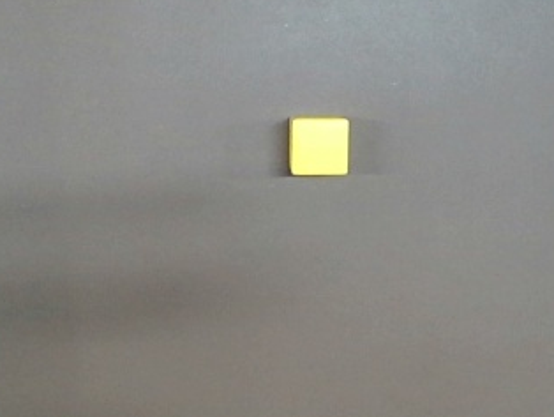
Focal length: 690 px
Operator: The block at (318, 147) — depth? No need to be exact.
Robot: 0.64 m
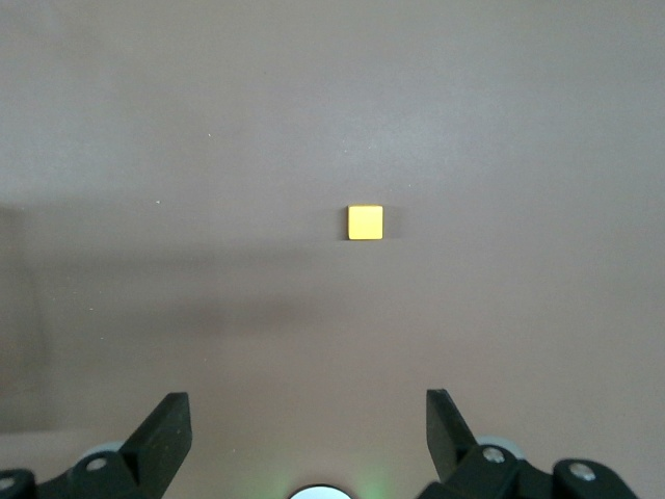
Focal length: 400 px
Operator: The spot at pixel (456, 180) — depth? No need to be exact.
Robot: 0.65 m
